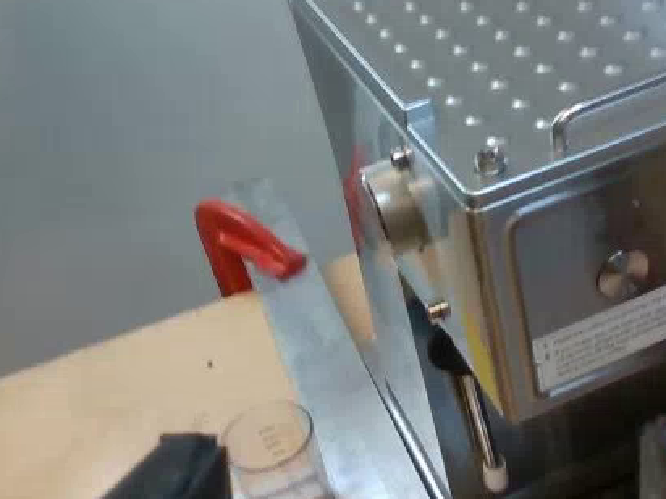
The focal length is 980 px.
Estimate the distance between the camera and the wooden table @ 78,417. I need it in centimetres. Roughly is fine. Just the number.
77
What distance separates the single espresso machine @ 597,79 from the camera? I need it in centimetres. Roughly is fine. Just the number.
33
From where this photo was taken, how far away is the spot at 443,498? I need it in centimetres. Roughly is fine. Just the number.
55
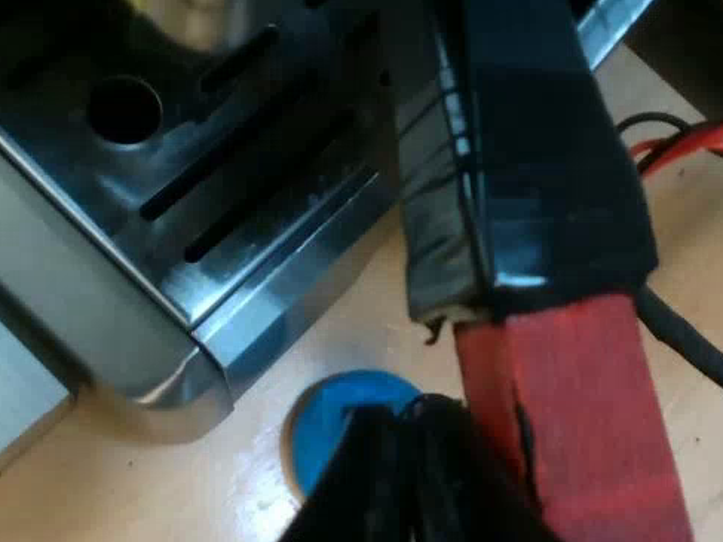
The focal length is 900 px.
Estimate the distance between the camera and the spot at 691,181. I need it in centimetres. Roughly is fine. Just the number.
36
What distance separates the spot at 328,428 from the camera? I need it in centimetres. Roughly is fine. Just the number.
28
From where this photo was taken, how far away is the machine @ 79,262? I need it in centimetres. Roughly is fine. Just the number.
23
